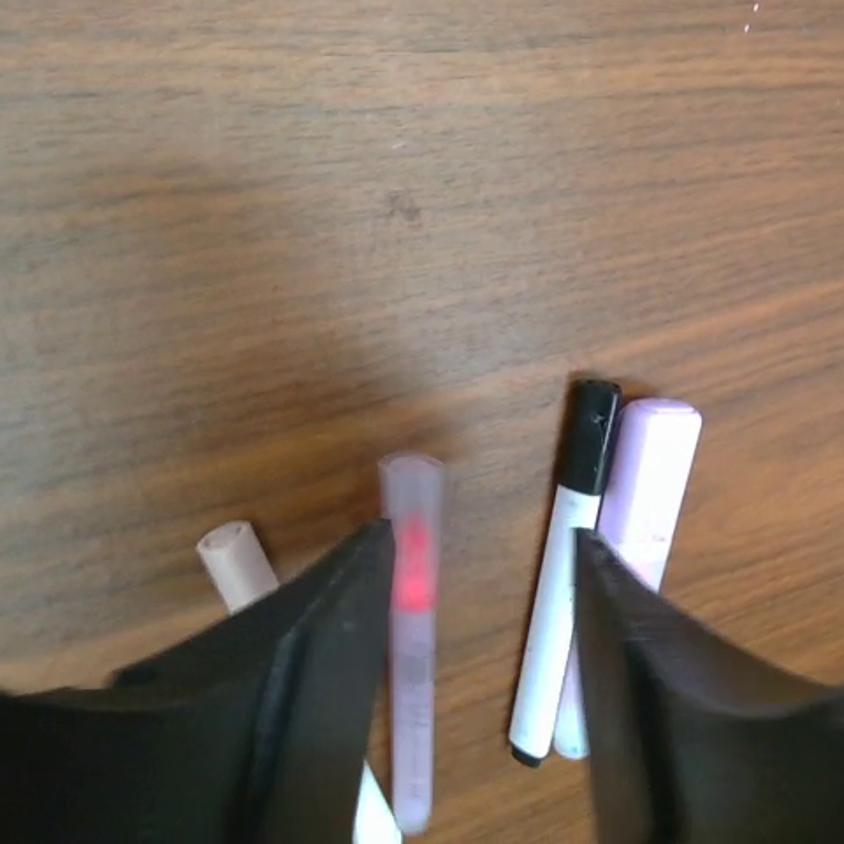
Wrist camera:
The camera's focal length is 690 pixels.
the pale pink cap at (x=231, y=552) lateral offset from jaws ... 2.2in to the left
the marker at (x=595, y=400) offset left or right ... 1.1in to the right
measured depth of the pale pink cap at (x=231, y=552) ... 6.1in
